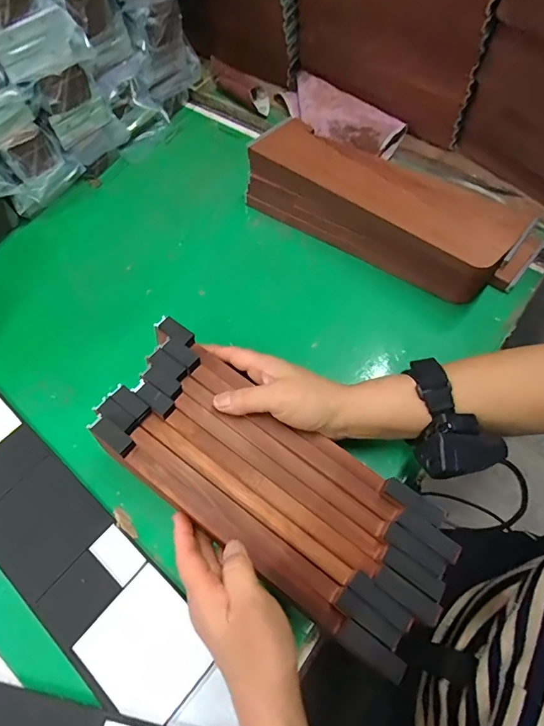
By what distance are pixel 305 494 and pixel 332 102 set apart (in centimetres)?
50.9

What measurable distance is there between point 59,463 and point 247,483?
0.204 m

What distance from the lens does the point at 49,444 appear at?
16.37 inches

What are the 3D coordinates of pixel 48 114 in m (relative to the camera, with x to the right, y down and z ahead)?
(-0.268, -0.298, 0.495)

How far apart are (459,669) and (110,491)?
1.102ft

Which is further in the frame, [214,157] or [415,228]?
[214,157]

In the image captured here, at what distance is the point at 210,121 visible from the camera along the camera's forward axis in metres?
0.631

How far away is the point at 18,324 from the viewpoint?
0.490m

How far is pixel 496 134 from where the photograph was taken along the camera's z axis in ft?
1.646

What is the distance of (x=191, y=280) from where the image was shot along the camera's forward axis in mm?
507

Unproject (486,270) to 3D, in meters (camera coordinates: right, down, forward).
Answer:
(0.210, -0.090, 0.414)

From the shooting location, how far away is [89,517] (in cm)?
38.6

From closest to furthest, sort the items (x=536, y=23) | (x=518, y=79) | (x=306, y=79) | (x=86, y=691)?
(x=86, y=691), (x=536, y=23), (x=518, y=79), (x=306, y=79)

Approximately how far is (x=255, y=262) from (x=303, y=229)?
0.077m

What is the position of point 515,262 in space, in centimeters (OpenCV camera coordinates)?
(27.2, -11.2, 47.5)

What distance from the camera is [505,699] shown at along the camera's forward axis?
0.255 metres

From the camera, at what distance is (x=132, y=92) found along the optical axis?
0.552 m

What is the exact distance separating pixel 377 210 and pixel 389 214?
0.044 ft

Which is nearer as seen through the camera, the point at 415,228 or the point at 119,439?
the point at 119,439

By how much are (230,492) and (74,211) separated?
0.455m

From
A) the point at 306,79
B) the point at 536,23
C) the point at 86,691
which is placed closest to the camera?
the point at 86,691

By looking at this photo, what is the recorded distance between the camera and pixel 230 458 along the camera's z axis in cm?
35.1

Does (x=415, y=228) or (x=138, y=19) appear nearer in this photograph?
(x=415, y=228)
